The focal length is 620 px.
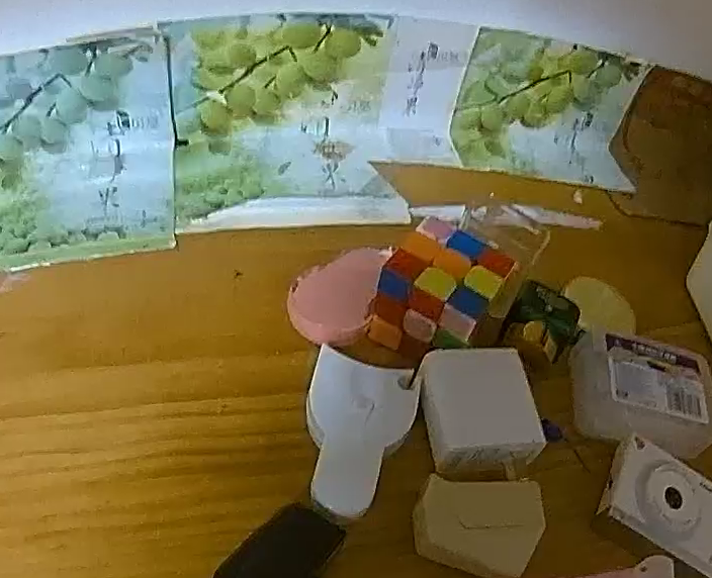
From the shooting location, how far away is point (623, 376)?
0.318m

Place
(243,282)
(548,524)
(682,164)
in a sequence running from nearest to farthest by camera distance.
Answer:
1. (548,524)
2. (243,282)
3. (682,164)

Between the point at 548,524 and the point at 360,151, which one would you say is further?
the point at 360,151

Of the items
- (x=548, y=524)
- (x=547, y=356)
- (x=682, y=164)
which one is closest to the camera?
(x=548, y=524)

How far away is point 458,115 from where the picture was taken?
477 millimetres

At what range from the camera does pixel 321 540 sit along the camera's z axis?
24.5cm

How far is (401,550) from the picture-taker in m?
0.270

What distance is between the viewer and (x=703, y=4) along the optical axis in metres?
0.411

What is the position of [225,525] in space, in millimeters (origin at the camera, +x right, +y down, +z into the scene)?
(-59, 108, 264)

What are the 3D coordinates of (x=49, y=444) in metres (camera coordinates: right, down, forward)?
(-0.153, 0.073, 0.275)

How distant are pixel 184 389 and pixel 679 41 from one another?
0.465 metres

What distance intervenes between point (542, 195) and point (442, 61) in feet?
0.410

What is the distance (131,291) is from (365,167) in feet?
0.627

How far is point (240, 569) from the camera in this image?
230 millimetres

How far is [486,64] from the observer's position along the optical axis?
44.1 cm

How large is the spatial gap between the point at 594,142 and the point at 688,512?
1.119 ft

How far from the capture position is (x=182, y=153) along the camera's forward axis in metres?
0.432

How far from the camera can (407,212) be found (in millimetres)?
419

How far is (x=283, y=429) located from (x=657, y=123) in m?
0.439

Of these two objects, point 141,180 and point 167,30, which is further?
point 141,180

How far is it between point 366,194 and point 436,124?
10.4cm

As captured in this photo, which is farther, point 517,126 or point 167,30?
point 517,126

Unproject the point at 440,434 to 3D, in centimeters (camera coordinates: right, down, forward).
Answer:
(4.1, 6.7, 28.7)
